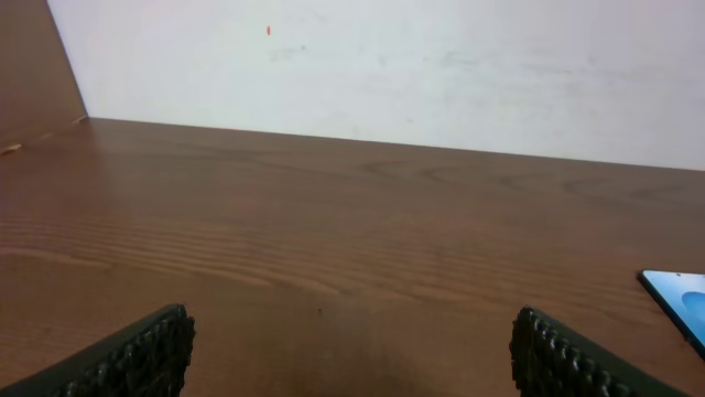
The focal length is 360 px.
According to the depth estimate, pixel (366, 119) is 60 centimeters from the camera.
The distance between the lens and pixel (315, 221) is 41 centimeters.
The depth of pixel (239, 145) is 58 centimeters.
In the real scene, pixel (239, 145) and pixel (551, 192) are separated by 48 centimeters, point to point.
